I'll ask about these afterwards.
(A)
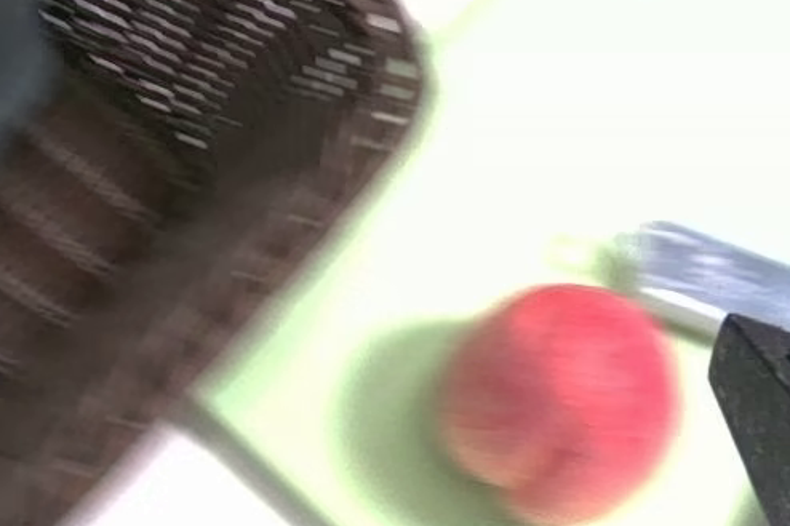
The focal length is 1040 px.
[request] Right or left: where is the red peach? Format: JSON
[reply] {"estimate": "right"}
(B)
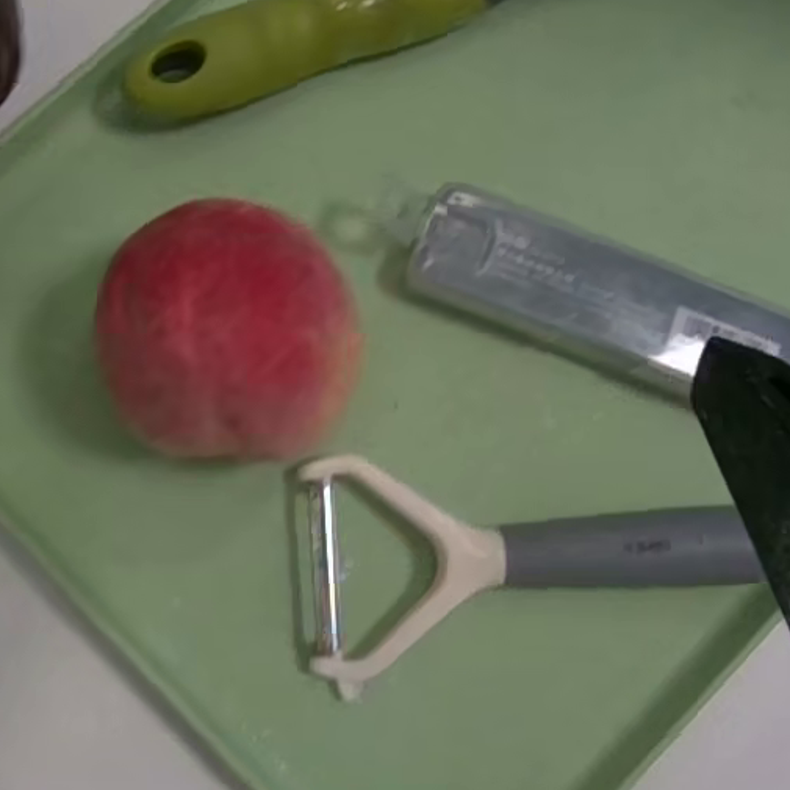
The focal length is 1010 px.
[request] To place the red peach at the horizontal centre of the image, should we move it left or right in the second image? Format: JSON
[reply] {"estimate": "right"}
